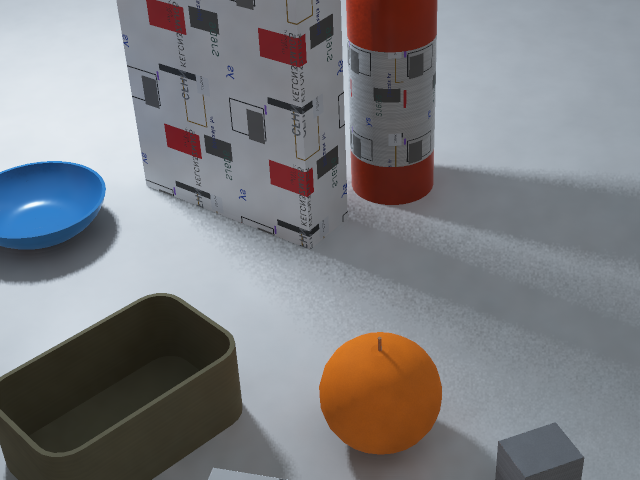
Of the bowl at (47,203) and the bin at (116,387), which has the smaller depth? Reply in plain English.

That would be the bin.

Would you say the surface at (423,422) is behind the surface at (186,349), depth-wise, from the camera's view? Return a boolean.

false

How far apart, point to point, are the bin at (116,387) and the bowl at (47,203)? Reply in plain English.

26.7 centimetres

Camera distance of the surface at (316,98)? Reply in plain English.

The camera is 84.0 centimetres from the surface at (316,98).

